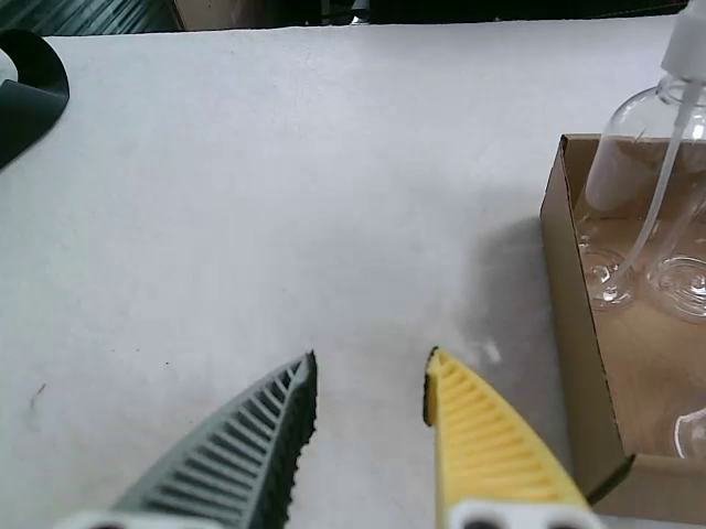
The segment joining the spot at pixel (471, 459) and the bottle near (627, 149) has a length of 13.4 cm.
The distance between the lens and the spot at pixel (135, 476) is 19.8 cm.
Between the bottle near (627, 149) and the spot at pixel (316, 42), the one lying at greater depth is the spot at pixel (316, 42).
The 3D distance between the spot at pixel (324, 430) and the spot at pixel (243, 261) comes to 10.4 cm.
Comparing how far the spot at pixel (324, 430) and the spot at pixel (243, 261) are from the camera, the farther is the spot at pixel (243, 261).
